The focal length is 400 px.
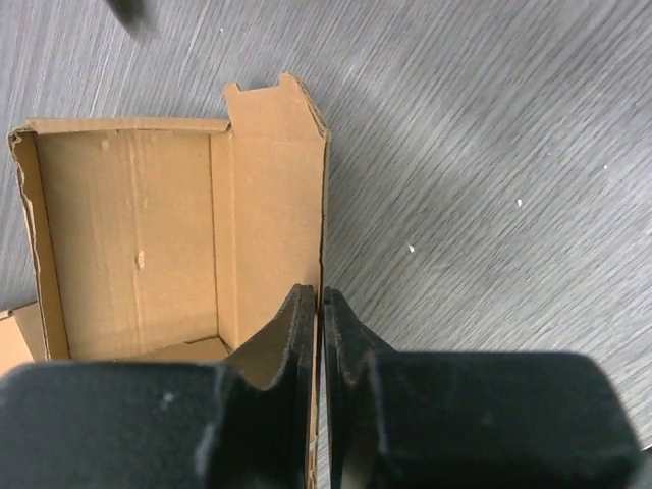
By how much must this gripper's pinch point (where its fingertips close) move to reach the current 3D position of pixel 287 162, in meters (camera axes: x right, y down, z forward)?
(-0.011, -0.050, 0.001)

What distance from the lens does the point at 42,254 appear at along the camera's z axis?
0.17m

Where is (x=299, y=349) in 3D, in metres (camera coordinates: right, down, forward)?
(-0.006, 0.022, 0.086)

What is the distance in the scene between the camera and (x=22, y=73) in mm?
262

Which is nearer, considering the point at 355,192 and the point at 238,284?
the point at 355,192

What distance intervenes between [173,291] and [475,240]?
160 mm

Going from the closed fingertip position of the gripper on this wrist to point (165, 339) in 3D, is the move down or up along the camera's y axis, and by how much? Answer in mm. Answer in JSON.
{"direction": "down", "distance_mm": 35}

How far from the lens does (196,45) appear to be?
0.672 feet

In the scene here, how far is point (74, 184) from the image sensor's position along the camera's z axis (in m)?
0.17

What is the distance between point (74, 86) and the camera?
0.25m

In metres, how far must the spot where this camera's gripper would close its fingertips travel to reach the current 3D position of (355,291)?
0.06

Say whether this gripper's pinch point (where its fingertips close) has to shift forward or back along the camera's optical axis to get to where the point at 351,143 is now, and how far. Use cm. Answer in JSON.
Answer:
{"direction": "forward", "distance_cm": 3.5}

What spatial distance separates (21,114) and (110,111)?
0.09 m

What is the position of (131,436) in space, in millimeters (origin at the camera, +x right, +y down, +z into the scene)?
(-15, 14, 30)

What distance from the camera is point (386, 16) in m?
0.17

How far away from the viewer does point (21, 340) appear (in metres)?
0.29

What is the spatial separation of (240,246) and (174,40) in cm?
11.5

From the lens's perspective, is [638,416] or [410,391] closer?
[410,391]

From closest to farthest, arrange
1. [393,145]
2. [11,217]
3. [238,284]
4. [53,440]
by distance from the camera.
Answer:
[53,440] < [393,145] < [238,284] < [11,217]

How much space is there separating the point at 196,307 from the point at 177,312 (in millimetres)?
11

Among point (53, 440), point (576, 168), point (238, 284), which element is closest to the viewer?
point (53, 440)

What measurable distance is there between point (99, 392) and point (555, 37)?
175 millimetres

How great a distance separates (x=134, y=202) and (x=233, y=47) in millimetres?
90

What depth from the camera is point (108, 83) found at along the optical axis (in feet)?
0.77

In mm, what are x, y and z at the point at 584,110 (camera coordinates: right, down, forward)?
(95, -50, 146)

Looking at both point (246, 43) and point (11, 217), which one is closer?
point (246, 43)

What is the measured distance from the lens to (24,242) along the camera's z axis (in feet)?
1.01
